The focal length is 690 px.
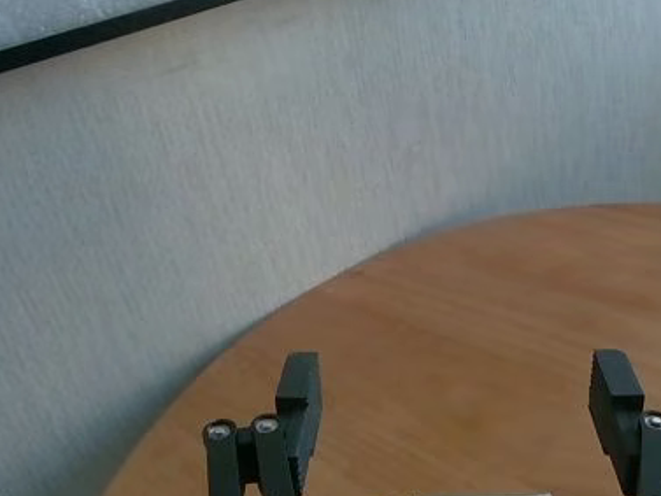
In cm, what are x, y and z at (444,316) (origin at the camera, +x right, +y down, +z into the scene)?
(8.3, 4.9, 49.9)

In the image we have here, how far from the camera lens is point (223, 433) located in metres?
0.153

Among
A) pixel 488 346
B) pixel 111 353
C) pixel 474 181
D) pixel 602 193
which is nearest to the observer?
pixel 488 346

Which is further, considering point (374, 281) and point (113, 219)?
point (374, 281)

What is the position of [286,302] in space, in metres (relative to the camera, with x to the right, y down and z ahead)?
(-0.034, 0.042, 0.563)

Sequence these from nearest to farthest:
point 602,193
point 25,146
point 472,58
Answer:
point 25,146, point 472,58, point 602,193

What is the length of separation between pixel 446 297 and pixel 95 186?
0.255m

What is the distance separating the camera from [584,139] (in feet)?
2.238

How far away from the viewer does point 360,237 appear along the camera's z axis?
578 millimetres

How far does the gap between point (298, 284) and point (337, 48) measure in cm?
18.9

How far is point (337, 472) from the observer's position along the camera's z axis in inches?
16.00

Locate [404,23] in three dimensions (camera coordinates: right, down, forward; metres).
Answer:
(0.057, -0.176, 0.525)

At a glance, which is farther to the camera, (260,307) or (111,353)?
(260,307)

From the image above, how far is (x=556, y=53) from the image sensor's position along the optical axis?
620 mm

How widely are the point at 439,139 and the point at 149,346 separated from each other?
0.928 ft

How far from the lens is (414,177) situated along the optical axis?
23.05 inches

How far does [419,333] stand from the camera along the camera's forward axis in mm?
489

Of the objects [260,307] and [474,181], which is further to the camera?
[474,181]

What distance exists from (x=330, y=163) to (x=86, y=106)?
0.183 metres

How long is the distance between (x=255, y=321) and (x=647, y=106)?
489mm

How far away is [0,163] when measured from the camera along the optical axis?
0.421m

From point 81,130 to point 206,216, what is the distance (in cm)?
10.4

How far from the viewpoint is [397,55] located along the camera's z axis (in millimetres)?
533
